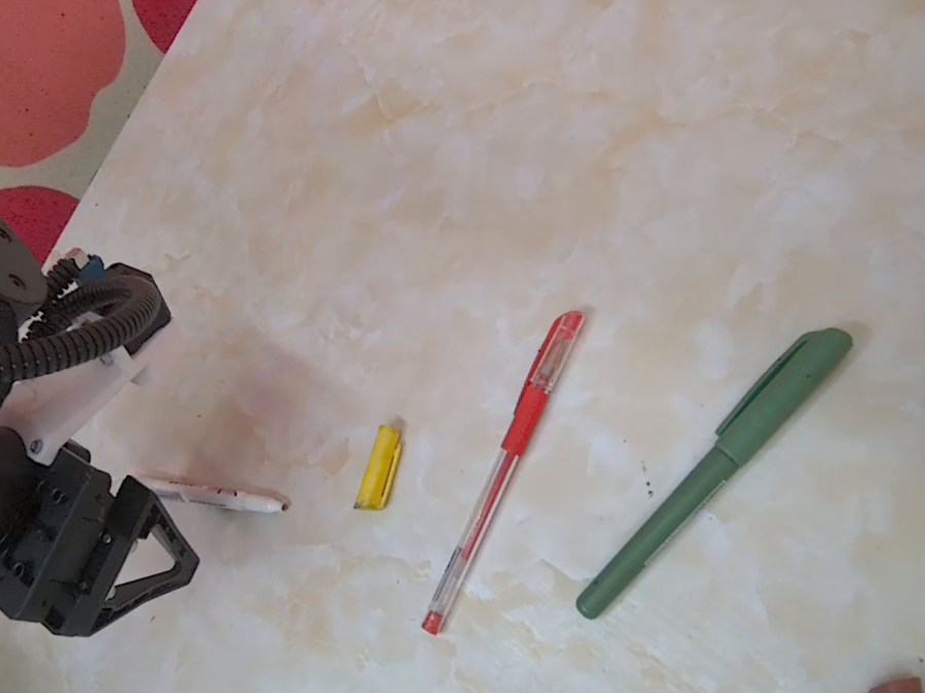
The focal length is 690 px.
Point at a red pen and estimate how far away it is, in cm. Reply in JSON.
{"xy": [540, 384], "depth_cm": 31.7}
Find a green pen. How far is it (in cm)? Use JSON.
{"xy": [795, 376], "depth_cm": 26.1}
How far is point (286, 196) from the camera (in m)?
0.451
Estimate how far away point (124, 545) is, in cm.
27.9
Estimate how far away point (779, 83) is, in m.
0.305
